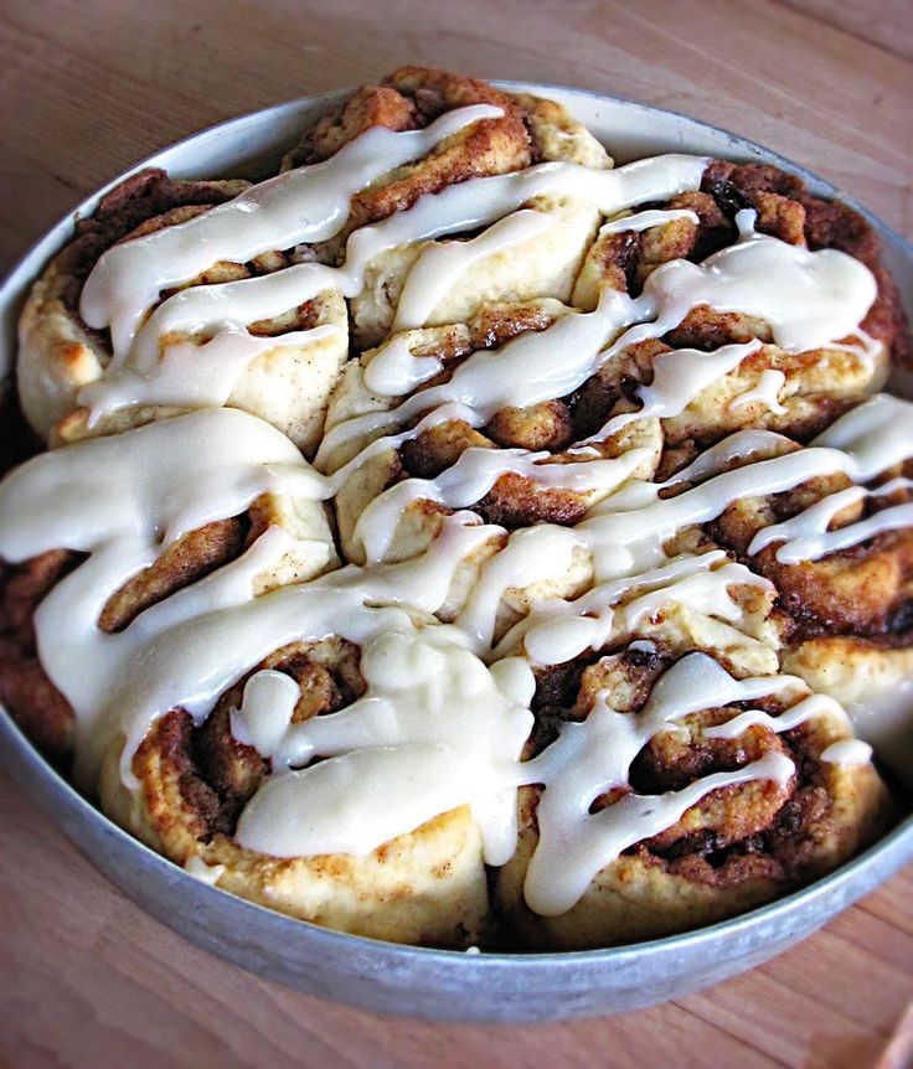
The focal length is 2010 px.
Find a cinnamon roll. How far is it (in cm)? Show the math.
Location: (340, 784)
Opposite edges: (102, 788), (496, 780)
Apparent size = √((496 − 102)² + (788 − 780)²) = 394 px
Actual size ≈ 8.0 cm
Depth = focal length × actual size / apparent size = 2010 × 8.0 / 394 = 40.8 cm
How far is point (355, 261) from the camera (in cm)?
47.4
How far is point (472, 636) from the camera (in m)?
0.431
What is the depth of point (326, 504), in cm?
45.5
